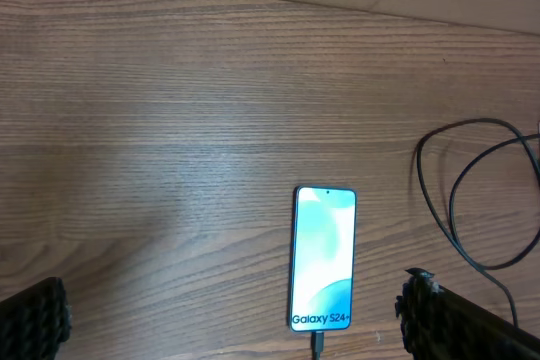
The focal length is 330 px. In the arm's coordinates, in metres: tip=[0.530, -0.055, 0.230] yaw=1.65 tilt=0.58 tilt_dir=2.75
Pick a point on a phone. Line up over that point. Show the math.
Phone: at (325, 213)
Spot straight below the gripper: (155, 226)
Offset right in the picture ≈ 0.183 m
Offset up in the picture ≈ 0.014 m
Picture right, in the arm's axes = (cos(yaw), sin(yaw)) = (cos(1.65), sin(1.65)) = (-0.079, 0.997)
Picture up, in the arm's axes = (-sin(yaw), cos(yaw)) = (-0.997, -0.079)
Move = offset right × picture right + offset up × picture up = 0.183 × (-0.079, 0.997) + 0.014 × (-0.997, -0.079) = (-0.028, 0.181) m
Target = tip + move = (0.530, -0.055) + (-0.028, 0.181) = (0.502, 0.126) m
Length of the move = √((-0.028)² + 0.181²) = 0.183 m
Lined up before moving (within 0.02 m)? 0.183 ≥ 0.02, so no
